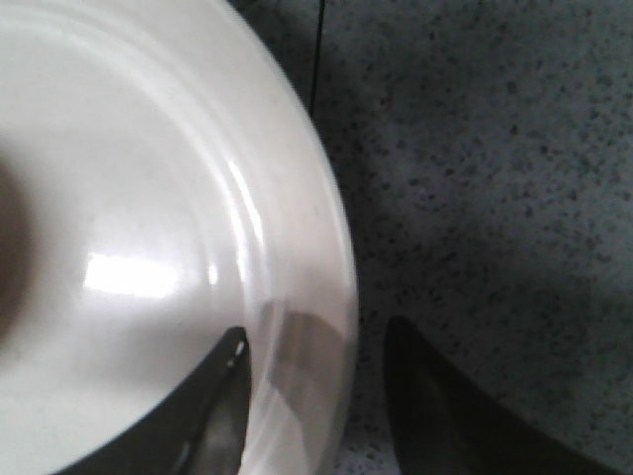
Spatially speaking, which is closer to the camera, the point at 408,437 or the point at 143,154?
the point at 408,437

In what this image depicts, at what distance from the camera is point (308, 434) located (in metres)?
0.121

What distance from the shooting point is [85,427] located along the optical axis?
0.140 metres

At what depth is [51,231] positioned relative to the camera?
0.137m

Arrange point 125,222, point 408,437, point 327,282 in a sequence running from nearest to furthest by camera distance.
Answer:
point 408,437 < point 327,282 < point 125,222

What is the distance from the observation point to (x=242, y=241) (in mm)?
133

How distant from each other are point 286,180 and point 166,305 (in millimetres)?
52

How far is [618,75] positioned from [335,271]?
0.094m

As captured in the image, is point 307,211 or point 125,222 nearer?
point 307,211

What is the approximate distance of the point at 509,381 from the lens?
0.451 ft

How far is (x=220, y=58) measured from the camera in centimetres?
11.3

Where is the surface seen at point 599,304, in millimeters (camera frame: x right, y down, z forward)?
(79, 22, 136)

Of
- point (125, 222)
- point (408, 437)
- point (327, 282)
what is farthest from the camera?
point (125, 222)

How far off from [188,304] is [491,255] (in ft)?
0.280

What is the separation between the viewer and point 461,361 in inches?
5.41

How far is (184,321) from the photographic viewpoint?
0.138 m

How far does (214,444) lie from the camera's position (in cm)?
7.8

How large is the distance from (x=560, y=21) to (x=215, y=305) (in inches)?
4.76

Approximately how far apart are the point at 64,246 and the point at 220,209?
0.148 feet

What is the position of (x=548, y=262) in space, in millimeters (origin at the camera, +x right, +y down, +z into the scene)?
(65, 10, 135)

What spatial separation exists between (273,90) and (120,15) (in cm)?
4.7

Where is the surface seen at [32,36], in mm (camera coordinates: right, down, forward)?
(-74, -50, 129)

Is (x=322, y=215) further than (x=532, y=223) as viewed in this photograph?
No
